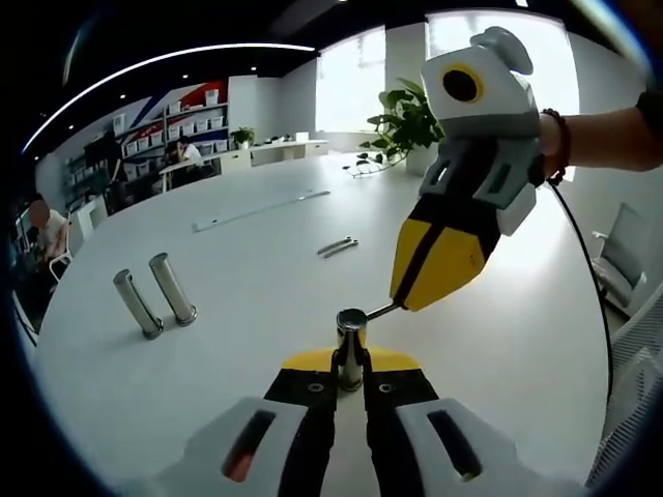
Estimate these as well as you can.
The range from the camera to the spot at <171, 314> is 0.16 m.
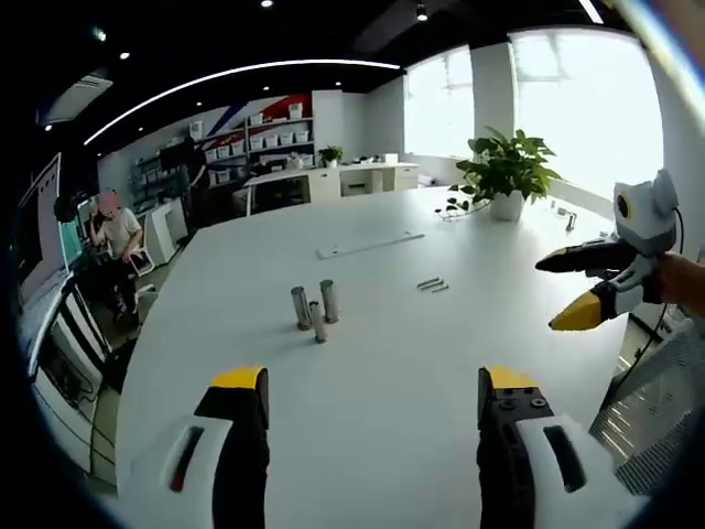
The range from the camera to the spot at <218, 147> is 3.99 m.
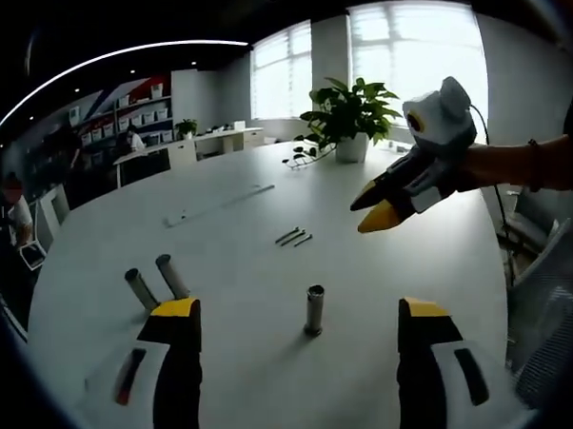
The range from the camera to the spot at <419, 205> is 0.18 m.
